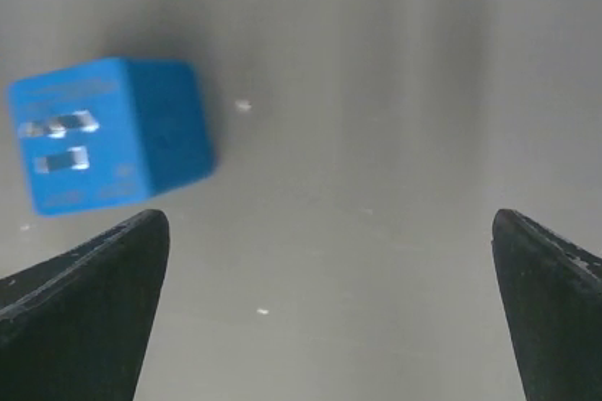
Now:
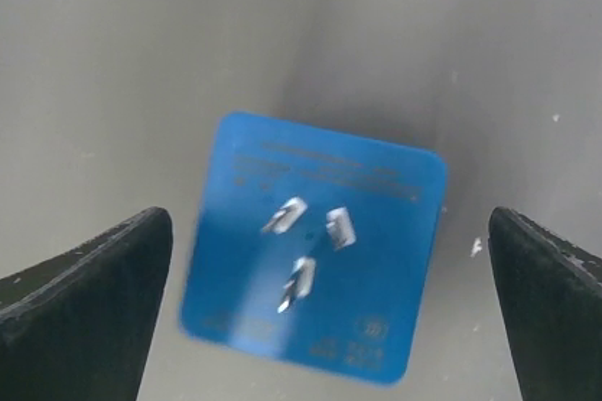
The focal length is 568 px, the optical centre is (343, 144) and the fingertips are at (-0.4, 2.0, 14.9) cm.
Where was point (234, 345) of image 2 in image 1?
[62, 211]
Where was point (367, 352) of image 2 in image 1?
[125, 186]
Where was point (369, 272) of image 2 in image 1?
[114, 138]
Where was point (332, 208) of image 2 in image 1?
[80, 111]
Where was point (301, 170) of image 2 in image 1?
[64, 98]
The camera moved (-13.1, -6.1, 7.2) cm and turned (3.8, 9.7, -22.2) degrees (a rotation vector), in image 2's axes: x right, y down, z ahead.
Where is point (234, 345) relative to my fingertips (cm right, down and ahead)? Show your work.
Same point in image 1: (62, 211)
Lens distortion: small
With the camera's turn undone = (62, 211) rotated by (-3.8, -9.7, 22.2) degrees = (-82, 114)
Disparity in x = -82 - 234 = -316 px
Pixels from centre = -82 - 343 = -425 px
Depth = (focal length × move right - pixels from centre × move ahead) / disparity = (568 × (-13.1) - (-425) × 7.2) / (-316) = (-7440.8 - (-3060)) / (-316) = -4380.8 / (-316) = 13.9 cm
Right of the camera = (x - centre x) × depth / focal length = (234 - 343) × 13.9 / 568 = -2.7 cm
Down from the camera = (y - centre y) × depth / focal length = (345 - 144) × 13.9 / 568 = 4.9 cm
From the fingertips = (right, down, depth) - fingertips = (-2.7, 4.9, 13.9) - (-0.4, 2.0, 14.9) = (-2.3, 2.9, -1.0) cm
Between the fingers? maybe
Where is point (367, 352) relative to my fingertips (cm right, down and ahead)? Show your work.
Same point in image 1: (125, 186)
Lens distortion: small
With the camera's turn undone = (125, 186) rotated by (-3.8, -9.7, 22.2) degrees = (0, 116)
Disparity in x = 0 - 367 = -367 px
Pixels from centre = 0 - 343 = -343 px
Depth = (focal length × move right - pixels from centre × move ahead) / disparity = (568 × (-13.1) - (-343) × 7.2) / (-367) = (-7440.8 - (-2469.6)) / (-367) = -4971.2 / (-367) = 13.5 cm
Right of the camera = (x - centre x) × depth / focal length = (367 - 343) × 13.5 / 568 = 0.6 cm
Down from the camera = (y - centre y) × depth / focal length = (352 - 144) × 13.5 / 568 = 4.9 cm
From the fingertips = (right, down, depth) - fingertips = (0.6, 4.9, 13.5) - (-0.4, 2.0, 14.9) = (1.0, 2.9, -1.4) cm
Between the fingers? maybe
